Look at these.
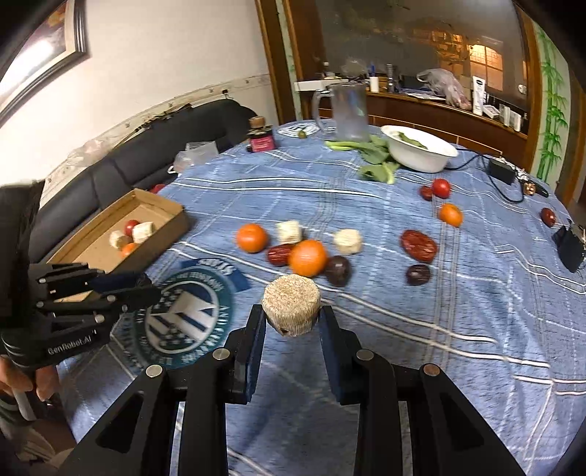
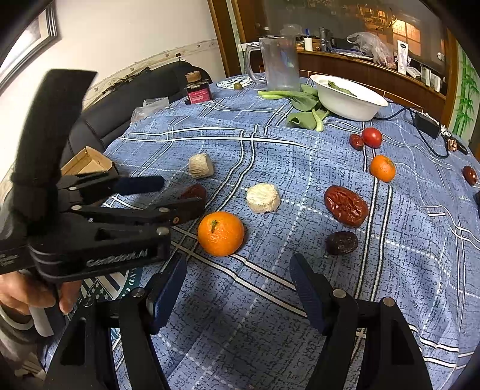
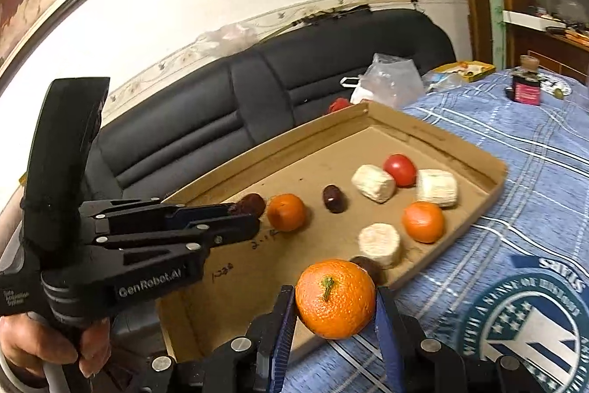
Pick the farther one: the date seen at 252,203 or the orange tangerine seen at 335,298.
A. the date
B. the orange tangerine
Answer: A.
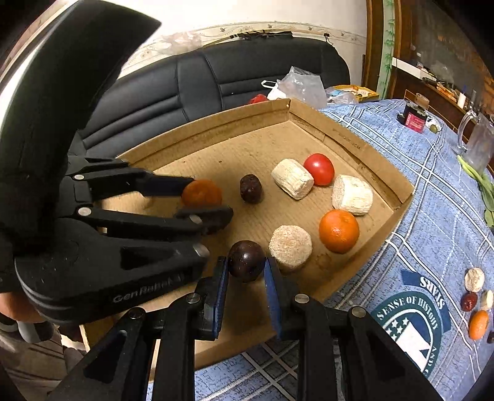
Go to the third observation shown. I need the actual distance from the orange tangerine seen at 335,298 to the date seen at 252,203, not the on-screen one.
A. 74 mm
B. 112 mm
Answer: B.
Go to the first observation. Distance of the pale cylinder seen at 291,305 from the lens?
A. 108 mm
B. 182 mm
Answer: A.
